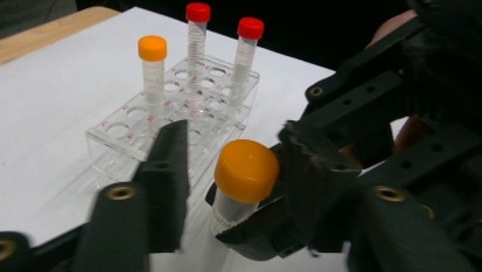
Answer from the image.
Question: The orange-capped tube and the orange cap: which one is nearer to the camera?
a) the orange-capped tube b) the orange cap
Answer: b

